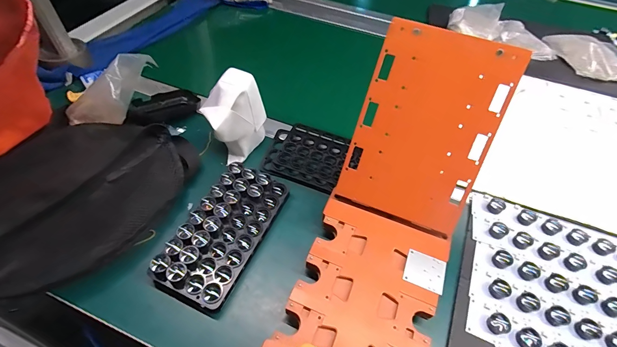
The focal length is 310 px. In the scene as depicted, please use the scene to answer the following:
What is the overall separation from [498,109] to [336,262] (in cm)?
26.4

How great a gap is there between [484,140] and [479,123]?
0.02m

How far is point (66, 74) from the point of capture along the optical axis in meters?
0.58

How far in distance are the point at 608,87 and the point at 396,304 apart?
0.74 m

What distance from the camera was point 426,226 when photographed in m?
0.41

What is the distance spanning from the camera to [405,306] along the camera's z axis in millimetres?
360

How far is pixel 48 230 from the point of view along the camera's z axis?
0.41 m

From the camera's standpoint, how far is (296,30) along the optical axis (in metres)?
0.98

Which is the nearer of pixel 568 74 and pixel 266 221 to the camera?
pixel 266 221

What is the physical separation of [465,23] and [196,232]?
2.522ft

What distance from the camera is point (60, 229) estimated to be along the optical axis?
16.33 inches

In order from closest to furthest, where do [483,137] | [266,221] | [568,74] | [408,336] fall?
[408,336] < [483,137] < [266,221] < [568,74]

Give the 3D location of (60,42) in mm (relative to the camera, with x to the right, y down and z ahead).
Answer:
(-490, -258, 618)

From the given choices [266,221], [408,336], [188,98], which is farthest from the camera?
[188,98]

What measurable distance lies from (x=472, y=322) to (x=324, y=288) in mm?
185

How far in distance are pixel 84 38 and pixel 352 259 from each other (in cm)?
76.6

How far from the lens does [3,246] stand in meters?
0.39

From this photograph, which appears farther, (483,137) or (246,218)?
(246,218)

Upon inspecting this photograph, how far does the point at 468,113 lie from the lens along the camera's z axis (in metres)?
0.38

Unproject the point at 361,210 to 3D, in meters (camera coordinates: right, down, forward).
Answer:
(0.074, 0.051, 0.437)

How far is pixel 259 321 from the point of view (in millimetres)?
371

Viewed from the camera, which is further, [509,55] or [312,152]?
[312,152]

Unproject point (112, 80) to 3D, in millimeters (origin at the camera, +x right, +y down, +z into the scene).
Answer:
(-270, -128, 433)
